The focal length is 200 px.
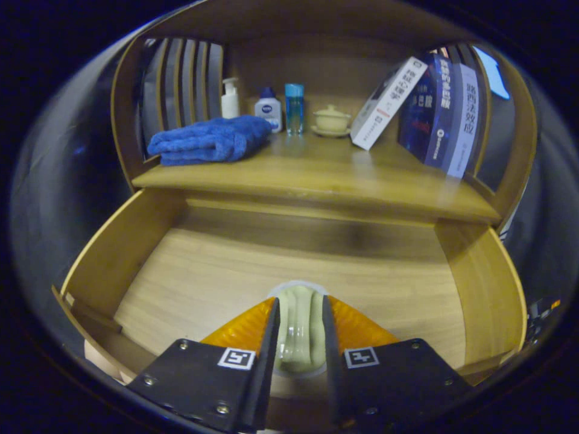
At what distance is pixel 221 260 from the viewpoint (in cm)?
26.3

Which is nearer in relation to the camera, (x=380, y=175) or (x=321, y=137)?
(x=380, y=175)

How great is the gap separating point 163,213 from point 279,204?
8.49 inches

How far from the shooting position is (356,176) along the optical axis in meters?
0.219

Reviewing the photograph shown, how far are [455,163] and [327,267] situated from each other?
28.7 cm

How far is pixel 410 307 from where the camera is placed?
18.5 centimetres

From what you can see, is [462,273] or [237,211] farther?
[237,211]

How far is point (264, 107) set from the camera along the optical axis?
0.384 meters

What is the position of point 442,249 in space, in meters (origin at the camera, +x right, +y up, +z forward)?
(0.255, -0.060, 0.254)

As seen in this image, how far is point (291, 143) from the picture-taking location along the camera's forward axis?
350 millimetres

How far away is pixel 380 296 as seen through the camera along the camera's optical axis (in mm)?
205

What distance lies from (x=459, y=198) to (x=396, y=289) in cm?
16.1

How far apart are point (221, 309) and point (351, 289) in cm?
16.1

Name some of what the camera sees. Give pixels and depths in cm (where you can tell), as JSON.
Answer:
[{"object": "pale green bottle", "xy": [300, 325]}, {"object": "drawer", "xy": [155, 265], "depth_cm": 25.7}, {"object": "worktop", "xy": [324, 175], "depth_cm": 22.2}, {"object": "blue towel", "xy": [209, 140], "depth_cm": 23.6}]

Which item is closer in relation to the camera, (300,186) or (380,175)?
(300,186)

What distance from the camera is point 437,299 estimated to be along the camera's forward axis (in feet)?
0.607

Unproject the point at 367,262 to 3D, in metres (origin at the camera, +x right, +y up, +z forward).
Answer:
(0.106, -0.072, 0.250)

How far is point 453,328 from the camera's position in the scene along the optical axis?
140mm
